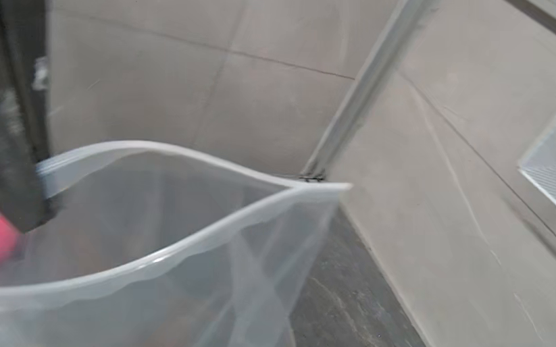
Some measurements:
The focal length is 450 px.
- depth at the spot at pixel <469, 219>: 69 cm.
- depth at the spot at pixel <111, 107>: 69 cm.
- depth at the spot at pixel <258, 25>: 71 cm.
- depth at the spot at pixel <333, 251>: 75 cm.
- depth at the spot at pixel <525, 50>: 65 cm.
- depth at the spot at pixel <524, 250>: 62 cm.
